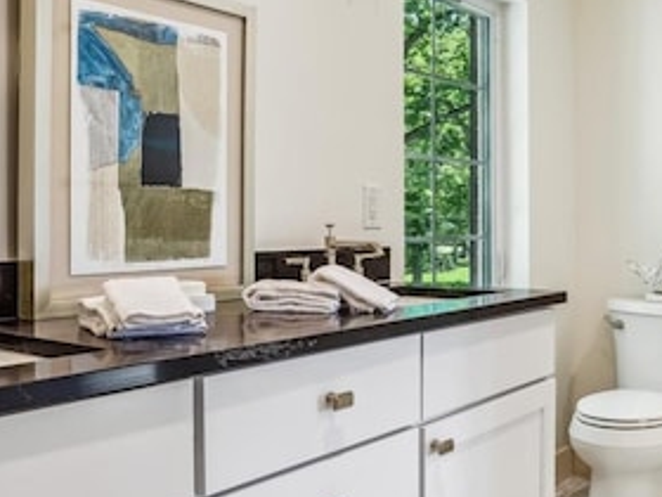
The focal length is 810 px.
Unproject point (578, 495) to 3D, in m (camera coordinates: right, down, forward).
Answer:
(0.97, 0.96, 3.09)

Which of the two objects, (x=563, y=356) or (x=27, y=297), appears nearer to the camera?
(x=27, y=297)

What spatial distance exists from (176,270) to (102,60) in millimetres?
440

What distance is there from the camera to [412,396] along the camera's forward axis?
150 cm

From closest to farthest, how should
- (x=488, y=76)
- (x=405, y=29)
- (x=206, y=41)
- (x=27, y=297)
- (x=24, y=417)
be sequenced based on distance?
(x=24, y=417), (x=27, y=297), (x=206, y=41), (x=405, y=29), (x=488, y=76)

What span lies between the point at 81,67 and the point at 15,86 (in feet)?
0.39

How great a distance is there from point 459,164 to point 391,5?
0.75 meters

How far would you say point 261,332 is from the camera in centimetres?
131

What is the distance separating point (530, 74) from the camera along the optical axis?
9.87 ft

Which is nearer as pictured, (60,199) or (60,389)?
(60,389)

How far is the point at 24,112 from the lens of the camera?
1455mm

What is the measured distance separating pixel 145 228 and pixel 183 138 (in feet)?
0.69

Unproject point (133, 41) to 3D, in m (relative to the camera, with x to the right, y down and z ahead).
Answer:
(-0.39, -0.41, 1.62)

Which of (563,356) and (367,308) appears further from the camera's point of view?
(563,356)

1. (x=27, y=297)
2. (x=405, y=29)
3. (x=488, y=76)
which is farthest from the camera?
(x=488, y=76)

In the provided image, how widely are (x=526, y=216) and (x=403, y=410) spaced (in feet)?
5.51

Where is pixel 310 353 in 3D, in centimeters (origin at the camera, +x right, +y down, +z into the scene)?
(-3, 16, 127)

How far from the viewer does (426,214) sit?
272cm

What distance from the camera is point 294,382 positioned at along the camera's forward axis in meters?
1.25

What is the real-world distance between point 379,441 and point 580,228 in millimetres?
2214

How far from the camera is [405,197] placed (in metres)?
2.60

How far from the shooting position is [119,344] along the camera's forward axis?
1.21m

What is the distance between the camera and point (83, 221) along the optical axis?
154cm
